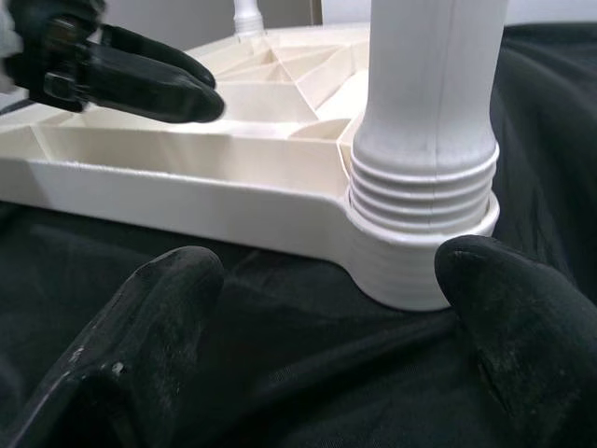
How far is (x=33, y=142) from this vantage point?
0.271 metres

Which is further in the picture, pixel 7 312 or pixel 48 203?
pixel 48 203

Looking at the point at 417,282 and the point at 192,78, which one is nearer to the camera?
the point at 417,282

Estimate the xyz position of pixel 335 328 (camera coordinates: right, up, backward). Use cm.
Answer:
(1.3, -3.9, -13.6)

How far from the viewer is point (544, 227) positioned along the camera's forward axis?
17.7cm

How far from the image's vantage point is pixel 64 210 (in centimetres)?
23.4

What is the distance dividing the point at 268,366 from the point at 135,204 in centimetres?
12.1

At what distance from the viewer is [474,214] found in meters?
0.119

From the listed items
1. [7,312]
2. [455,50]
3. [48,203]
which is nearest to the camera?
[455,50]

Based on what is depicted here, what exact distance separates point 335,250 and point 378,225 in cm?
3.8

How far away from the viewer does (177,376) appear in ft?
0.237

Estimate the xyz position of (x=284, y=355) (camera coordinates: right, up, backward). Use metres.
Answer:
(-0.005, -0.046, -0.128)

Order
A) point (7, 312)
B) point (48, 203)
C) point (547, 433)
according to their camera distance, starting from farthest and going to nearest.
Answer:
point (48, 203), point (7, 312), point (547, 433)

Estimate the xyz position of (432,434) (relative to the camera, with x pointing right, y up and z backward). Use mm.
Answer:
(37, -59, -102)

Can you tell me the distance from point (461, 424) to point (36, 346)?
0.512 ft

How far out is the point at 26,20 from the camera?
0.498 ft

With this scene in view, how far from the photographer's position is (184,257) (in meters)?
0.087

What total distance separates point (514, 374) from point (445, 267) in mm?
29

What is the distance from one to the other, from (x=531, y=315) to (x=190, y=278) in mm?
65

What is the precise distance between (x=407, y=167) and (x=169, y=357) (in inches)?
3.15

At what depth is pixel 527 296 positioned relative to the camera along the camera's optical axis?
6.8 cm

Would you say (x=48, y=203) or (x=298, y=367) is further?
(x=48, y=203)

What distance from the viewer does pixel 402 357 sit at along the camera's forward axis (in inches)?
4.87
